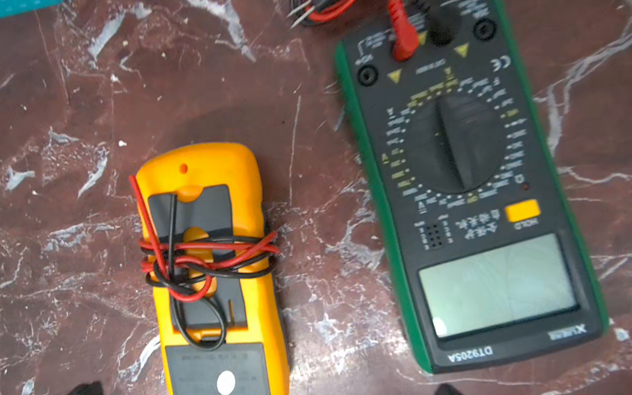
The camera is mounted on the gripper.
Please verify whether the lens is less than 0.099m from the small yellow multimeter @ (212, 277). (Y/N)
N.
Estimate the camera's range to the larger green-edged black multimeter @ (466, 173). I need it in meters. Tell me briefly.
Its depth is about 0.174m.
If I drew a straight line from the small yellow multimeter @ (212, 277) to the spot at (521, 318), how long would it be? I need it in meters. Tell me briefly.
Close to 0.152m.
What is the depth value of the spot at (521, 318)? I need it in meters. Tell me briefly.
The depth is 0.181m.
